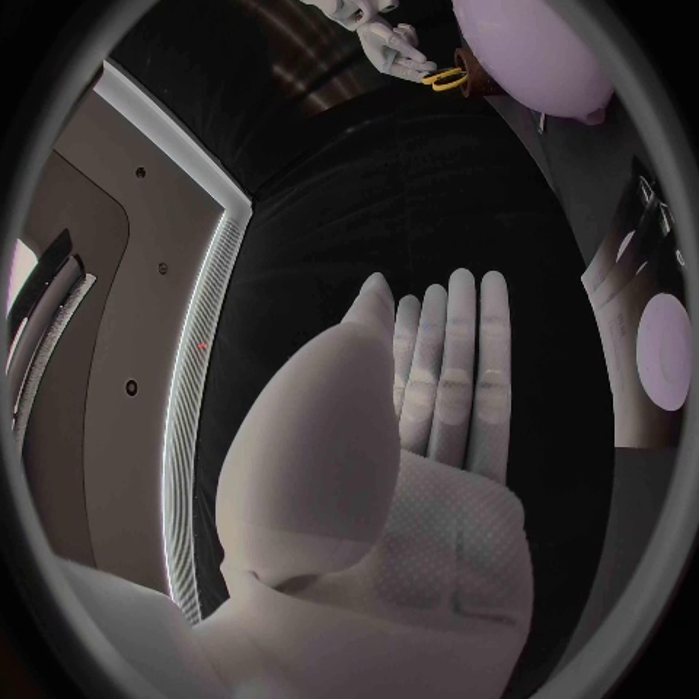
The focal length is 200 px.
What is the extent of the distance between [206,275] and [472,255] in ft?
4.894

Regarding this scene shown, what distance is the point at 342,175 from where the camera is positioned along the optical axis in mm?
908

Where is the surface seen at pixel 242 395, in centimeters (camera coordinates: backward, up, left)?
(-88.6, -18.1, 54.3)

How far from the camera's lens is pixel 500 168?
509 mm

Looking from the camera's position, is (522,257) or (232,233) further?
(232,233)

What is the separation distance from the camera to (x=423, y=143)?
2.314 ft

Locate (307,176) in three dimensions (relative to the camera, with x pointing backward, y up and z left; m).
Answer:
(-1.078, 0.893, 0.284)

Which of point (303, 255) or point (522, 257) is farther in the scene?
point (303, 255)

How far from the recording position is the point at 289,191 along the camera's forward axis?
1.148 meters

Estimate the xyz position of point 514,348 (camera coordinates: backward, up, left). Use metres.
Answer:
(-0.411, 0.002, -0.421)

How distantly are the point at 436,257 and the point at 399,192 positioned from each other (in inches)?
12.30

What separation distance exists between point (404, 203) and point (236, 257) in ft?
4.040

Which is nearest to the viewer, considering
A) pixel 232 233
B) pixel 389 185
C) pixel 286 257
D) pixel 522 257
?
pixel 522 257

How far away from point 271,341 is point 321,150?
1.056m

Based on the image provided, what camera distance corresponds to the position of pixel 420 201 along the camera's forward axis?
0.648 meters

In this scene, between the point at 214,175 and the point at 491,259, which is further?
the point at 214,175

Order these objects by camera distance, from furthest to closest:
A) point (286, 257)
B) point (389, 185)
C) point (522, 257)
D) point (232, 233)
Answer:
point (232, 233)
point (286, 257)
point (389, 185)
point (522, 257)

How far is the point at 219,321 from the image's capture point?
1.196m

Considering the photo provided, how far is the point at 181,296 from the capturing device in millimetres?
968

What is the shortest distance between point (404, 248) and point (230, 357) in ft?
3.288

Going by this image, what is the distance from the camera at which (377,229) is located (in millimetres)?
710

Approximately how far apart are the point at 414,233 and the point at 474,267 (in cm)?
23.0

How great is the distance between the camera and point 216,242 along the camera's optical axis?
3.742 ft
